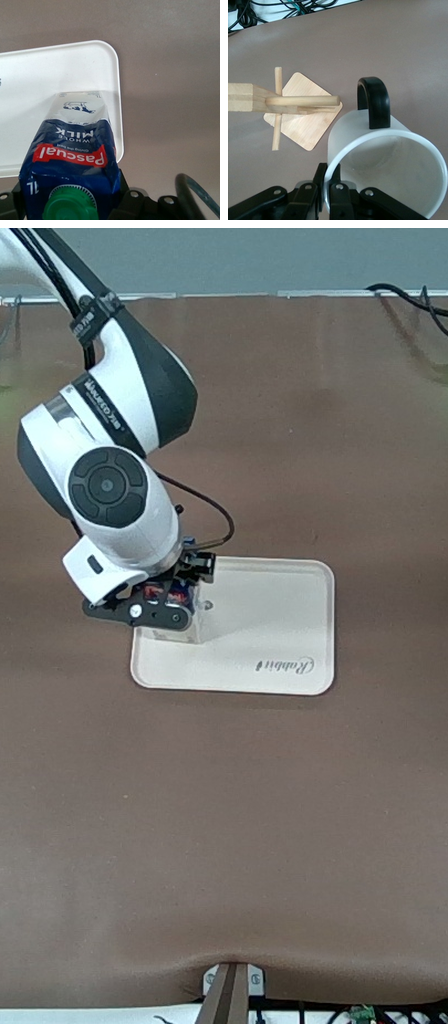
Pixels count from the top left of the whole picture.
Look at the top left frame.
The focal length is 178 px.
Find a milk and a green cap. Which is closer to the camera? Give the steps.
Milk: at (70, 151), depth ≈ 12.9 cm
Green cap: at (69, 206), depth ≈ 10.2 cm
Comparison: 10.2 < 12.9
Closer to the camera: green cap
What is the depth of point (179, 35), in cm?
26.4
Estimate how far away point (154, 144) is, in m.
0.323
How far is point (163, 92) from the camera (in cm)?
29.3
